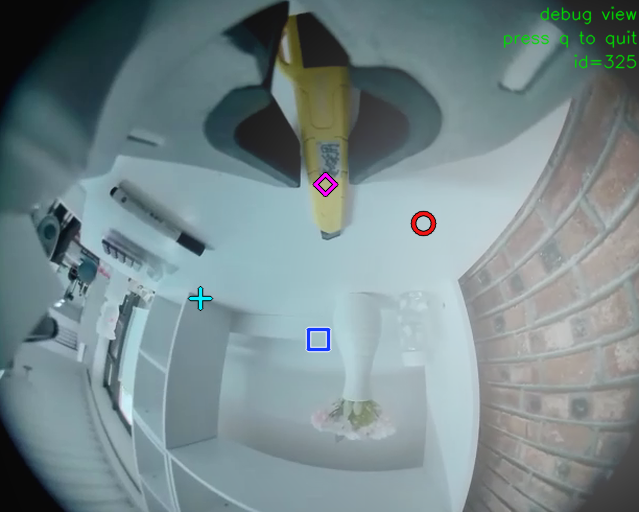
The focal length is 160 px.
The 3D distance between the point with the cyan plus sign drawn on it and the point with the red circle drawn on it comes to six hundred five millimetres.
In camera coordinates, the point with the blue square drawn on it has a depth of four hundred sixty-four millimetres.
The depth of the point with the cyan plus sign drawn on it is four hundred forty-one millimetres.
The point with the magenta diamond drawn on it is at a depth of one hundred six millimetres.
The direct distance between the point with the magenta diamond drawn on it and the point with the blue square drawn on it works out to four hundred seventy-seven millimetres.
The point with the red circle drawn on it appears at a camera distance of one hundred forty-four millimetres.
